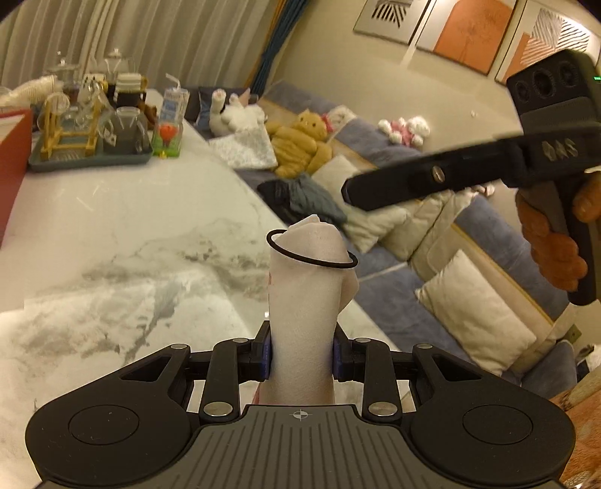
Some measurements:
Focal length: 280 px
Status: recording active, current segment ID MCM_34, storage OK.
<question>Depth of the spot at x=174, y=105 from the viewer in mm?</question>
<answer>539 millimetres.</answer>
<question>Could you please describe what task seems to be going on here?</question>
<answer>The gripper seems to be handling a rolled or folded pale cloth that has a thin black band around its top.</answer>
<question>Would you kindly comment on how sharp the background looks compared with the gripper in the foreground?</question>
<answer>The gripper in the foreground looks fairly sharp, while the background is somewhat softer.</answer>
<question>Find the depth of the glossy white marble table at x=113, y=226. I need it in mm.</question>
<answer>296 millimetres.</answer>
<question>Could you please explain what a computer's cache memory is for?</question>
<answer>Cache memory keeps frequently used data close to the processor so that it can be accessed more quickly.</answer>
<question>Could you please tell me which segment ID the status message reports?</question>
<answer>The status message reports segment ID MCM_34.</answer>
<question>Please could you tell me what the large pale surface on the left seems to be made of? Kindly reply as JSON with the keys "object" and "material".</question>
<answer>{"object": "tabletop", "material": "marble or a marble-look material"}</answer>
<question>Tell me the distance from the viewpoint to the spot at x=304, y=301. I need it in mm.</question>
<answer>114 millimetres.</answer>
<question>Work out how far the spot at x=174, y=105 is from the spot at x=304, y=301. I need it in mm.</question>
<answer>642 millimetres.</answer>
